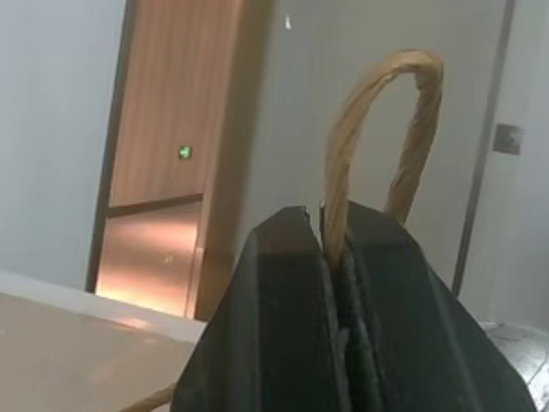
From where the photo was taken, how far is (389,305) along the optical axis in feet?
0.225

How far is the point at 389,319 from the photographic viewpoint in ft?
0.221

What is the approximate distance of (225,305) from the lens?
0.073m

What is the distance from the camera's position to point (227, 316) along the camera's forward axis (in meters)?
0.071

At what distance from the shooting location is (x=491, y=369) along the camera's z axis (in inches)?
2.62

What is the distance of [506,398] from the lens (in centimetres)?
6.5

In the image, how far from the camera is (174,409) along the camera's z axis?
69 millimetres
